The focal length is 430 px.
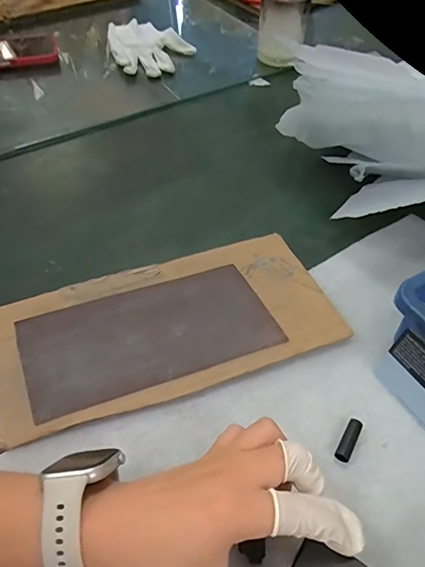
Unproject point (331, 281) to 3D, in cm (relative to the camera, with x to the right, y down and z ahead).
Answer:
(11.1, -0.2, 40.2)

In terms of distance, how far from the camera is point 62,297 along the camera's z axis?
0.381 m

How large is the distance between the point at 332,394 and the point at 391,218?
0.716 ft

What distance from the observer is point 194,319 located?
1.195 feet

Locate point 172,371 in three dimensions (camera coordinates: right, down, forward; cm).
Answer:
(-3.1, 6.8, 33.5)

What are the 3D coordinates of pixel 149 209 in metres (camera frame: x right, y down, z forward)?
(-0.067, -0.079, 0.459)

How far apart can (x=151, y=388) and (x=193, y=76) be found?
499mm

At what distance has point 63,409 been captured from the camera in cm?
31.3

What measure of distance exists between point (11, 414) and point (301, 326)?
0.759ft

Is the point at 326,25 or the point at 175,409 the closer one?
the point at 175,409

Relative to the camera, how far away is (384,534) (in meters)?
0.272

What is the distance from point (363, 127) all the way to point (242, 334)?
232mm

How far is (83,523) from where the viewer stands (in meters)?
0.219

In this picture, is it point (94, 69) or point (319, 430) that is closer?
point (319, 430)

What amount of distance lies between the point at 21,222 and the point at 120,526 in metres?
0.343

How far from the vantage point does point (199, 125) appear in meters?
0.572

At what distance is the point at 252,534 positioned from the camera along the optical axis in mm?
208

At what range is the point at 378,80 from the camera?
37.3 cm

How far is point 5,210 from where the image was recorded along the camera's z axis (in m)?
0.460

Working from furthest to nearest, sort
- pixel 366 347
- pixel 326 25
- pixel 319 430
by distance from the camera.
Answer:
pixel 326 25
pixel 366 347
pixel 319 430

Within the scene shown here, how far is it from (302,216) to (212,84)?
0.975ft

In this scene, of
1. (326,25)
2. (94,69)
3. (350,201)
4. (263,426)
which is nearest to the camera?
(263,426)

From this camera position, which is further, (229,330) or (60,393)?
(229,330)
